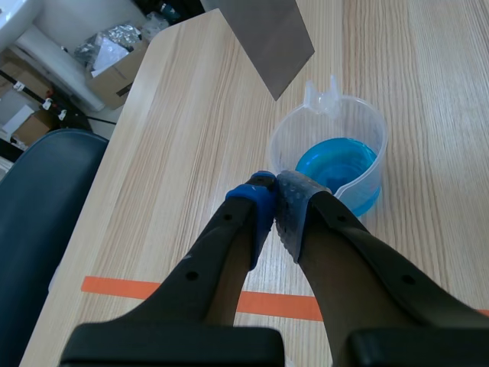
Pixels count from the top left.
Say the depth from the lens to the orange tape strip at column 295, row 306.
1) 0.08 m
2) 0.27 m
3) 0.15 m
2) 0.27 m
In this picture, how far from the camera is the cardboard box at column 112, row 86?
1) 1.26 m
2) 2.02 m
2) 2.02 m
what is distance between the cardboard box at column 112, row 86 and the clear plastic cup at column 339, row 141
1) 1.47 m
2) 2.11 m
2) 2.11 m
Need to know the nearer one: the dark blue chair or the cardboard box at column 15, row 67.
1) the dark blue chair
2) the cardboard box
1) the dark blue chair
